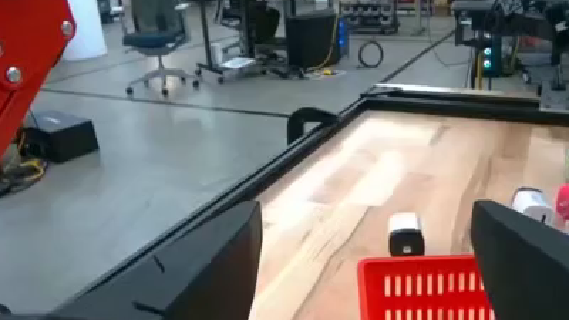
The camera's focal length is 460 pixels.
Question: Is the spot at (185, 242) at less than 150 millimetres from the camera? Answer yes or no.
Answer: Yes

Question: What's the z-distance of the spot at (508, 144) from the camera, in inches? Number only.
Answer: 24.1

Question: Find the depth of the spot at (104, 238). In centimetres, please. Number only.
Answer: 205.5

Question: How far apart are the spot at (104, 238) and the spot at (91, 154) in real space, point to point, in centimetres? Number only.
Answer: 110.7

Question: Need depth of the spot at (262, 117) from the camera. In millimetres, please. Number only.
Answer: 3378

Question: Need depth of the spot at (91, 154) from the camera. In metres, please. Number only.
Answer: 3.002

